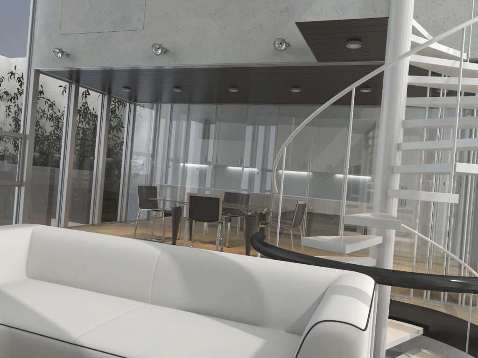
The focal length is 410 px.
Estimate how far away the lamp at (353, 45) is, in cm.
431.1
